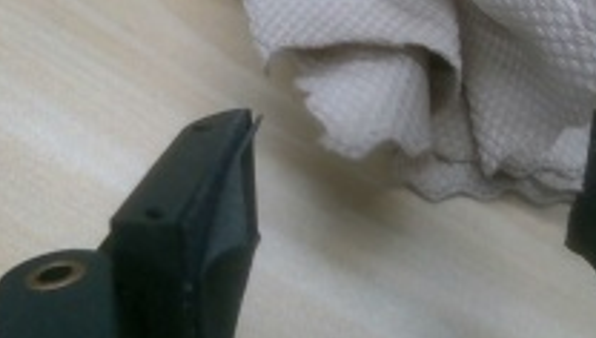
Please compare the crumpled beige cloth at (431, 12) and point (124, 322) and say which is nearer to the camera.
point (124, 322)
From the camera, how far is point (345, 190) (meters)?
That's 0.159 meters.
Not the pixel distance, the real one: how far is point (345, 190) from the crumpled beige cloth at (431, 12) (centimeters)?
approx 4.9 centimeters
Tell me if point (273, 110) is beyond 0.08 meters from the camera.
Yep.
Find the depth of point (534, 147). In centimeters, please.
14.6 centimeters, roughly.
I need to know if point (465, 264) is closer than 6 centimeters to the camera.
Nope.
